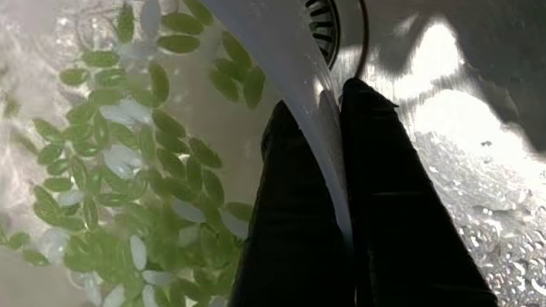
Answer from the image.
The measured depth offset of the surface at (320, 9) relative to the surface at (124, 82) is 16.5 centimeters.
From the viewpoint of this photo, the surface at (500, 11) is 27.0 centimeters away.
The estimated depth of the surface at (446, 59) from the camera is 28.8 centimeters.
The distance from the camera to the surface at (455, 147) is 30.3 centimeters.
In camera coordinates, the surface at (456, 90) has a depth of 29.2 centimeters.
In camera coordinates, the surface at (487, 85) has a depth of 28.6 centimeters.
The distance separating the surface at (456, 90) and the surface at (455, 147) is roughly 3.1 centimeters.
